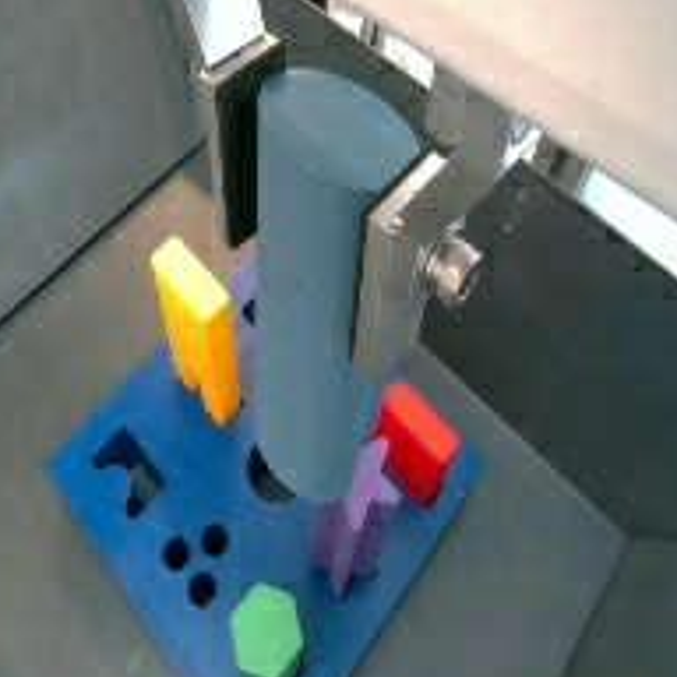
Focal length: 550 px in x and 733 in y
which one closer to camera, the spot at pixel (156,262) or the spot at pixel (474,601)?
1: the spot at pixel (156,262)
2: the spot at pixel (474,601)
1
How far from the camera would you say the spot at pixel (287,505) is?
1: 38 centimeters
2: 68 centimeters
1
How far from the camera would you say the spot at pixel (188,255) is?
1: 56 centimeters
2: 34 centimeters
2
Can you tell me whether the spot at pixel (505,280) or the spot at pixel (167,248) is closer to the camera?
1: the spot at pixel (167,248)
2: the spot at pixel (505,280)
1
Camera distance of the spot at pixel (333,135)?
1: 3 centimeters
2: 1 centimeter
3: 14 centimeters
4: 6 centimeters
3
